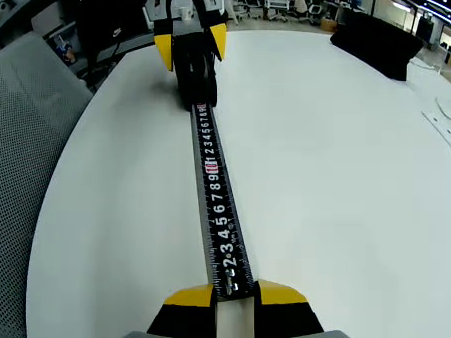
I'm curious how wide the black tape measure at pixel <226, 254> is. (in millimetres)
The width across the black tape measure at pixel <226, 254> works out to 24mm.

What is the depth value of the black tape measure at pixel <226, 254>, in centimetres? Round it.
The black tape measure at pixel <226, 254> has a depth from the camera of 13cm.

